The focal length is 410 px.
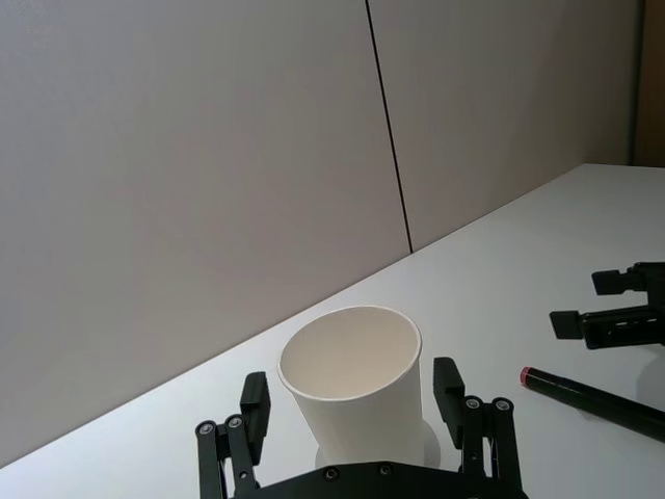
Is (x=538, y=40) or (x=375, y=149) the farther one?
(x=538, y=40)

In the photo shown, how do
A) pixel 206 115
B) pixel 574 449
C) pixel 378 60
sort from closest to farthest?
pixel 574 449 < pixel 206 115 < pixel 378 60

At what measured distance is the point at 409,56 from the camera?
518mm

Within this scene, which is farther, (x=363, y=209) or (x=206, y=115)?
(x=363, y=209)

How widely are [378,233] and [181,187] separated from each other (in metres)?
0.26

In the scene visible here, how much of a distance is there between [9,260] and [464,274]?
47.2cm

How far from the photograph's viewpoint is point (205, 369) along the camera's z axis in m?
0.45

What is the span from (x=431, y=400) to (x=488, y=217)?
1.288 feet

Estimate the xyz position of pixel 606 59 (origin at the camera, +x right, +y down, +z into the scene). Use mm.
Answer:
(496, -335, 739)

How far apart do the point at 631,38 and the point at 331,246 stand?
2.382ft

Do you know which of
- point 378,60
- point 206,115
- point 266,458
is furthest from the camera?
point 378,60

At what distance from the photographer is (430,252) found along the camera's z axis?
1.935 feet

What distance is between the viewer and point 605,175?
2.340 feet

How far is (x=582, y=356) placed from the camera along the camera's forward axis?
35.1cm

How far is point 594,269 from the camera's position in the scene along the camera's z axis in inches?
18.24

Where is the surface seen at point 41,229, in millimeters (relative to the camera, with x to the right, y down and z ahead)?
(-254, -13, 351)

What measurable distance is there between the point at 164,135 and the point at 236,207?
100mm

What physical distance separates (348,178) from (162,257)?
235mm

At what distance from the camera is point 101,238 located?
378 millimetres

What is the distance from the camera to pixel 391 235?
0.57m

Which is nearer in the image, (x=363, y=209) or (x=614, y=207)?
(x=363, y=209)

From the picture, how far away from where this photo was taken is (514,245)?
55.5cm

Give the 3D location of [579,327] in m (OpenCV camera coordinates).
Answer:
(0.158, 0.054, 0.262)
